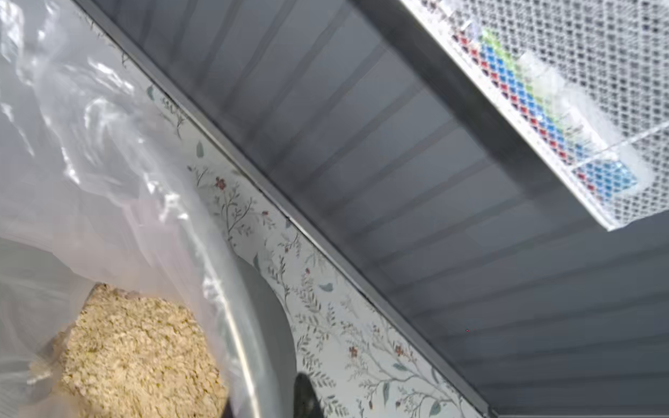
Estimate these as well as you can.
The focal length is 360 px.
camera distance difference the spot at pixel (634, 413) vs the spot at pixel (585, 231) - 0.125 m.
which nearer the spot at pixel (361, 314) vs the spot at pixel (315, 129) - The spot at pixel (315, 129).
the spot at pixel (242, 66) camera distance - 0.467 m.
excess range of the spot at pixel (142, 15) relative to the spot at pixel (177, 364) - 0.110 m.
